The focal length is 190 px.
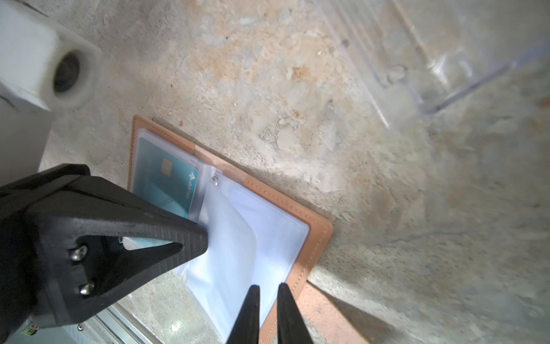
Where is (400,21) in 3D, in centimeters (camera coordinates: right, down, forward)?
(5.6, -6.4, 8.1)

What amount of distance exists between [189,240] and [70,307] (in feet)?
0.23

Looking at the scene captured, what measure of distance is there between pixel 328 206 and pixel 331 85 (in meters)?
0.06

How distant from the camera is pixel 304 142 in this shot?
106 millimetres

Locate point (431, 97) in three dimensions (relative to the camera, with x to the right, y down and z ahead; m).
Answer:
(0.070, -0.035, 0.081)

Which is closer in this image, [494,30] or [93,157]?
[494,30]

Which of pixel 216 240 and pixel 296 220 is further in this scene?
pixel 216 240

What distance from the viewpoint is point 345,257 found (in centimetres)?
10.8

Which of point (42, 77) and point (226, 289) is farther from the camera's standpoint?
point (226, 289)

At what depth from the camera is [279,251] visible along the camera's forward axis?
0.12m

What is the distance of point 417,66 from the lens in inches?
3.19

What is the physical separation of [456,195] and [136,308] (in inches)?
11.30

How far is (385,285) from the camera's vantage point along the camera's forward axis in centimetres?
10.2

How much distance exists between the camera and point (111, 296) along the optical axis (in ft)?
0.38

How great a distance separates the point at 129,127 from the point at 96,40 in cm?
7.1

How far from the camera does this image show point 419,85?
0.08 m

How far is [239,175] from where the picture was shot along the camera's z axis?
0.13m

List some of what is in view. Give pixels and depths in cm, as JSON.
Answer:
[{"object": "teal credit card", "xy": [166, 181], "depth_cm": 15.2}, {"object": "loose pale pocket leaf", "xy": [232, 238], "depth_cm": 13.7}]
